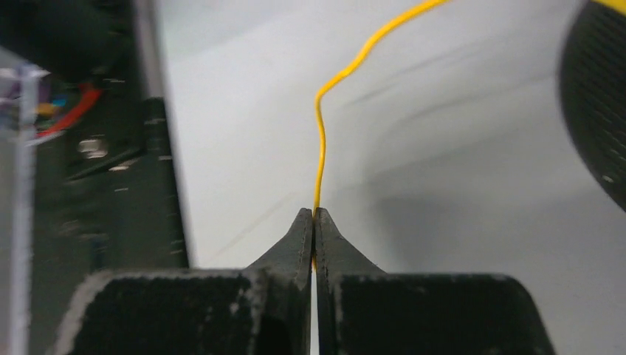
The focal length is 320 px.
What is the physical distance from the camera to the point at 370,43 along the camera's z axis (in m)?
0.209

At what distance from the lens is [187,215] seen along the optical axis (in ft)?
0.685

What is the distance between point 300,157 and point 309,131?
0.018 meters

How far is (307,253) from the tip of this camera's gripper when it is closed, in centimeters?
5.7

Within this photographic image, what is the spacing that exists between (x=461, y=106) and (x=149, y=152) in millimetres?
208

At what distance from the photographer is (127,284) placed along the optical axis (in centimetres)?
3.4

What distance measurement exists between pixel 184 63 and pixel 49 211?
0.495 feet

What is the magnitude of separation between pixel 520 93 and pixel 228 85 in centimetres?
18.7

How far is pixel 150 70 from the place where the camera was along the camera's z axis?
248 millimetres

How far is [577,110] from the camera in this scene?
0.526 feet

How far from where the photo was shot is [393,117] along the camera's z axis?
0.624 feet

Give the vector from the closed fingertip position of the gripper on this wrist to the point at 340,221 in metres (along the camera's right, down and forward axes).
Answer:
(0.015, 0.007, 0.032)

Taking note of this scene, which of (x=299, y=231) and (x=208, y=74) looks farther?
(x=208, y=74)

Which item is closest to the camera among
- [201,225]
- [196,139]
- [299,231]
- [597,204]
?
[299,231]

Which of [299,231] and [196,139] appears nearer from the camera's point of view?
[299,231]

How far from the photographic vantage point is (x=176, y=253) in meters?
0.199

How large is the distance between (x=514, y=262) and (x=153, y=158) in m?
0.229

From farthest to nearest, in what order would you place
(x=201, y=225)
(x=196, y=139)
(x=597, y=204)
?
(x=196, y=139), (x=201, y=225), (x=597, y=204)

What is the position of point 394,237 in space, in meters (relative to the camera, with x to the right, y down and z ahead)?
(0.043, 0.031, 0.171)

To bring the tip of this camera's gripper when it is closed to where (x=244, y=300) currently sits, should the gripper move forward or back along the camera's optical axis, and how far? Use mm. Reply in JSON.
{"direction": "back", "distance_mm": 117}

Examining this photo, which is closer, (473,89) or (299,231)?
(299,231)

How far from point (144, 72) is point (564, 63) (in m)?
0.279

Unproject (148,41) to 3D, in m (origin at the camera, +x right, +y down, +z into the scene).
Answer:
(-0.138, -0.114, 0.261)

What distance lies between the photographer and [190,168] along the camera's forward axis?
219 millimetres

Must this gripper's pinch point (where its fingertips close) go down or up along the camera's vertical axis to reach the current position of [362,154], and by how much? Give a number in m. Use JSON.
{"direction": "up", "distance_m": 0.032}

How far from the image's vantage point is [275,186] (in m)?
0.198

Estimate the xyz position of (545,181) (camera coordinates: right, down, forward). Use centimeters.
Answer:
(11.7, 0.1, 15.9)
